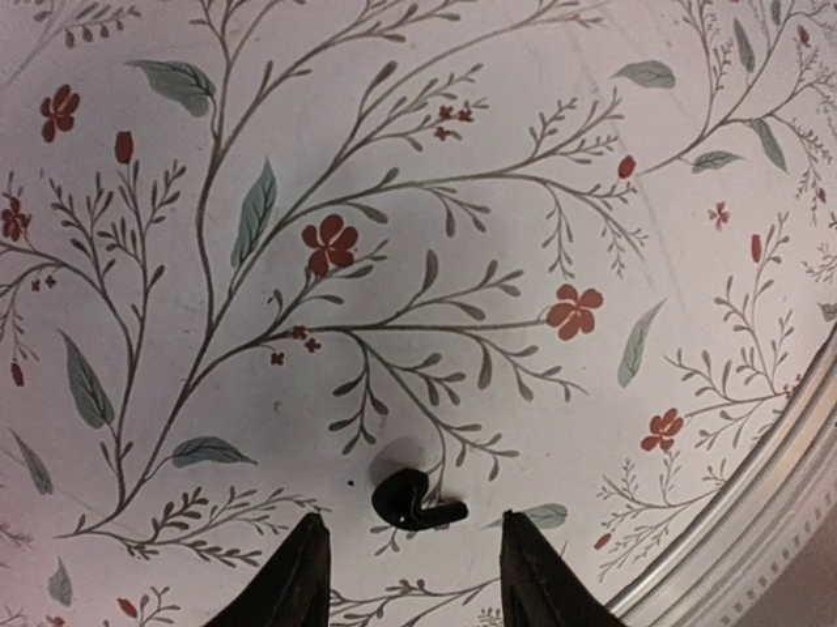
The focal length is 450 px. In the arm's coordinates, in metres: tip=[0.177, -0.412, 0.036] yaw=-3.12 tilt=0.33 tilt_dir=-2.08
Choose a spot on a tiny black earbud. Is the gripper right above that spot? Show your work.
Tiny black earbud: pixel (396, 499)
Spot straight below the gripper: (396, 462)
Error right in the image ≈ 0.000 m
Error up in the image ≈ -0.012 m
Image right, in the arm's axes = (cos(yaw), sin(yaw)) = (cos(-3.12), sin(-3.12)) = (-1.000, -0.022)
Image up, in the arm's axes = (-sin(yaw), cos(yaw)) = (0.022, -1.000)
Move = error right * image right + error up * image up = 0.000 * (-1.000, -0.022) + (-0.012) * (0.022, -1.000) = (0.000, 0.012) m
Goal = tip + move = (0.177, -0.412) + (0.000, 0.012) = (0.177, -0.400) m
Length of the move = sqrt(0.000^2 + 0.012^2) = 0.012 m
Lined up (within 0.02 m)? 0.012 < 0.02, so yes
